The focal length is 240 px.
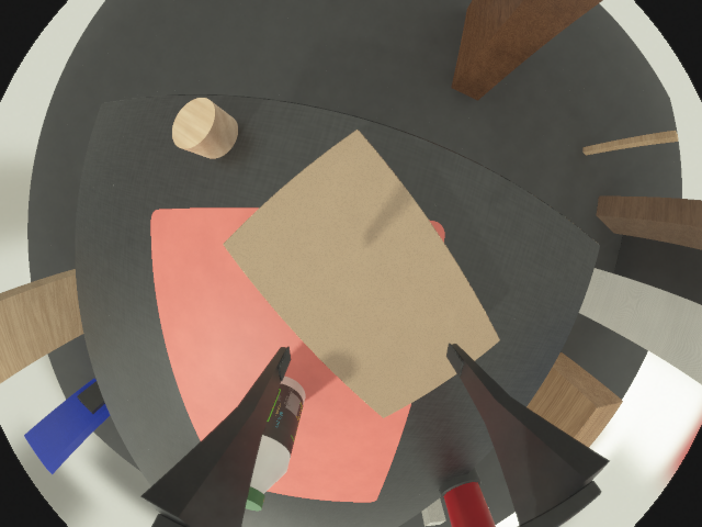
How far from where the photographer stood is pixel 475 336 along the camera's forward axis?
19.3cm

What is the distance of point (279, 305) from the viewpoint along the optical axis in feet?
0.62

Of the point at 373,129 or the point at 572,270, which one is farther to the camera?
the point at 572,270

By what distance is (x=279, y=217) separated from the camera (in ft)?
0.58

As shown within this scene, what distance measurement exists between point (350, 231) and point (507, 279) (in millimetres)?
190

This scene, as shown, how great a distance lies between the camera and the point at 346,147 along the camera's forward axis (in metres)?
0.17

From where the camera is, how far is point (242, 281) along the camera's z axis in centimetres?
23.4

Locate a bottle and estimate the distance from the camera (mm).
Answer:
(276, 441), 165 mm

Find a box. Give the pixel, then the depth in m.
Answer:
[363, 277], 0.184 m

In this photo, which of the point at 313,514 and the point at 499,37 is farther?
the point at 499,37

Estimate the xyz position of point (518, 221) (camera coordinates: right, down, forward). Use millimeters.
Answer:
(186, -47, 220)

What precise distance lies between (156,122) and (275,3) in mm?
1521

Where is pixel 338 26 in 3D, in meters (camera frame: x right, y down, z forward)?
(-0.067, -1.262, 0.838)

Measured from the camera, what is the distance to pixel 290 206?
0.17 metres

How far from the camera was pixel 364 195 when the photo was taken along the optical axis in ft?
0.56

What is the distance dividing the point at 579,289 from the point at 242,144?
0.47 metres

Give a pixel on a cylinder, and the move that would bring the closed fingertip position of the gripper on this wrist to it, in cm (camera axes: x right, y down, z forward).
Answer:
(204,129), offset (-13.8, -16.6, 3.7)

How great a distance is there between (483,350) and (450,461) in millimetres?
286

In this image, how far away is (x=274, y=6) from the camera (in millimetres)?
788

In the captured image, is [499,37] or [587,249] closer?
[587,249]
